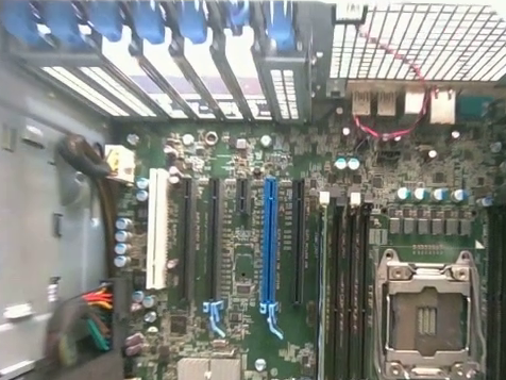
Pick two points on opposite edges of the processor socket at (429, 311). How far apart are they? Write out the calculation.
Actual size ≈ 8.4 cm
Opposite edges: (428, 378), (430, 262)
Size in pixels = sqrt((430 - 428)^2 + (378 - 262)^2) = 116 px
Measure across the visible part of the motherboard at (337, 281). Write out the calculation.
Actual size ≈ 27.5 cm
Opposite edges: (133, 280), (505, 282)
Size in pixels = sqrt((505 - 133)^2 + (282 - 280)^2) = 372 px
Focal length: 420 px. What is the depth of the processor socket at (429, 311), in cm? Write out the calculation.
Distance = focal length * actual size / size in pixels = 420 * 8.4 / 116 = 30.4 cm
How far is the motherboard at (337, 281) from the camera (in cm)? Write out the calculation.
Distance = focal length * actual size / size in pixels = 420 * 27.5 / 372 = 31.0 cm
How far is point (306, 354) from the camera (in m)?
0.31
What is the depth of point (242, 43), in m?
0.21
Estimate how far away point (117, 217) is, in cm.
31.4
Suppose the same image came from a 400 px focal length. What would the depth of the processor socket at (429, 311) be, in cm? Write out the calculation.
Distance = focal length * actual size / size in pixels = 400 * 8.4 / 116 = 29.0 cm
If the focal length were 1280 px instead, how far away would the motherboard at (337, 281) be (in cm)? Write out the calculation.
Distance = focal length * actual size / size in pixels = 1280 * 27.5 / 372 = 94.6 cm
